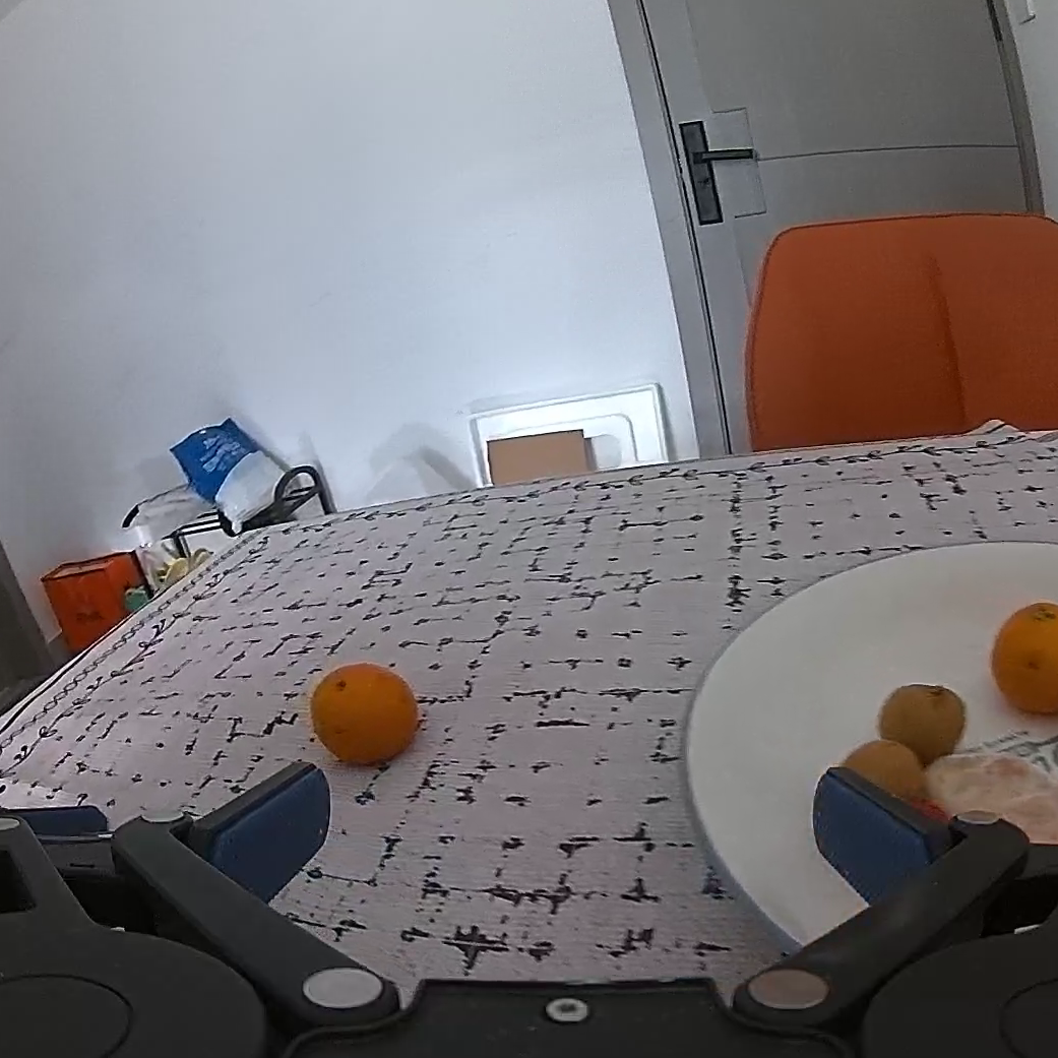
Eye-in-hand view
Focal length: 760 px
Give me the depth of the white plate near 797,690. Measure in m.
0.236 meters
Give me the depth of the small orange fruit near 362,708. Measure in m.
0.277 meters
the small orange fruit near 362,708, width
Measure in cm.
4.2 centimeters
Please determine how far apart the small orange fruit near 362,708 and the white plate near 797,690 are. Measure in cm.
15.7 centimeters
